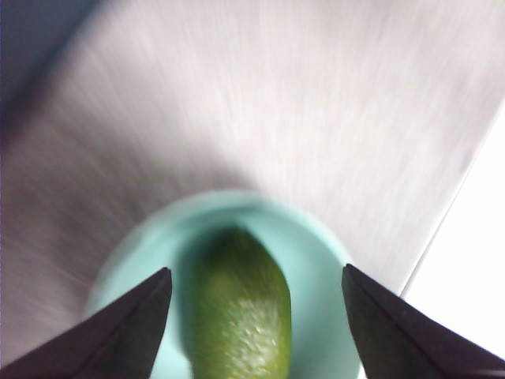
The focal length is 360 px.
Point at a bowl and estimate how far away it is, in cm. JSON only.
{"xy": [316, 261], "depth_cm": 18.1}
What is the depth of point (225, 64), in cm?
22.2
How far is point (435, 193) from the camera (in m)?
0.248
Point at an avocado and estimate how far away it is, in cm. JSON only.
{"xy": [241, 317], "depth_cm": 15.8}
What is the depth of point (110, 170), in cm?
20.1
